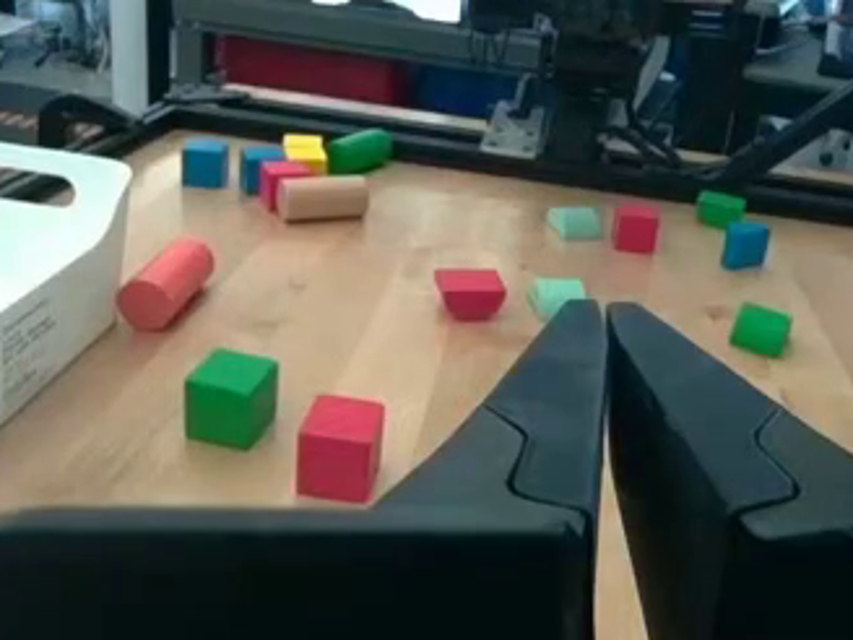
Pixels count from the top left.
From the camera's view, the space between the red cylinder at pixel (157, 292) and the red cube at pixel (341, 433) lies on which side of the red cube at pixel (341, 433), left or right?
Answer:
left
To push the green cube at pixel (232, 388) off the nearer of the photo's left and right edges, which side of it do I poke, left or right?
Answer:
right
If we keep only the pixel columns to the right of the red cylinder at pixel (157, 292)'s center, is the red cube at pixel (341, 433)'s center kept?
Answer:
yes
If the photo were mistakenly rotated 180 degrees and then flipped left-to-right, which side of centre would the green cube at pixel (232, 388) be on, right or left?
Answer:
left
